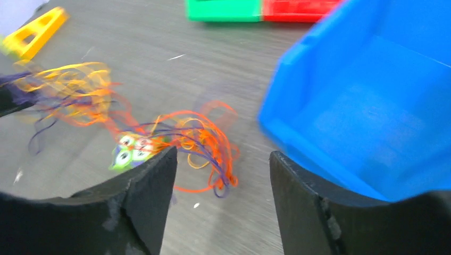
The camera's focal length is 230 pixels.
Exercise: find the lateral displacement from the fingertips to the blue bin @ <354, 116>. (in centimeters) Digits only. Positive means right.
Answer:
15.4
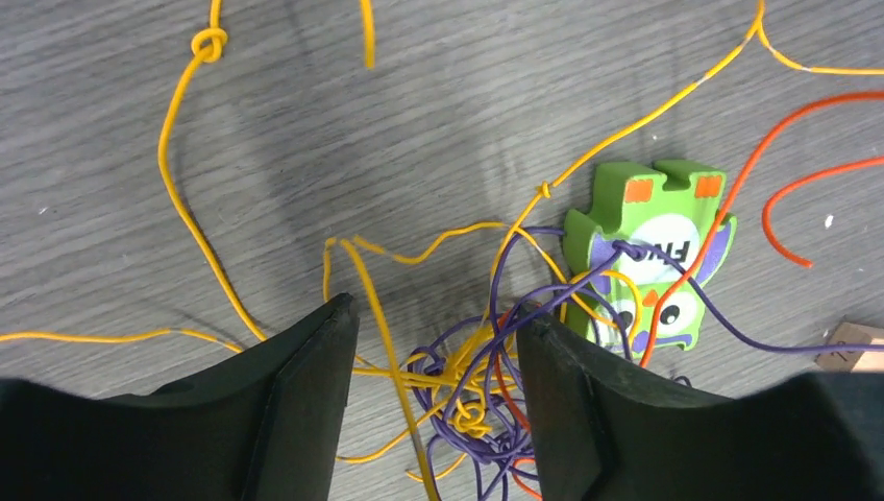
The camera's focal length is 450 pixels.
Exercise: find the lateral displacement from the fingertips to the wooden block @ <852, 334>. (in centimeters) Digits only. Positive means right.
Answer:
19.2
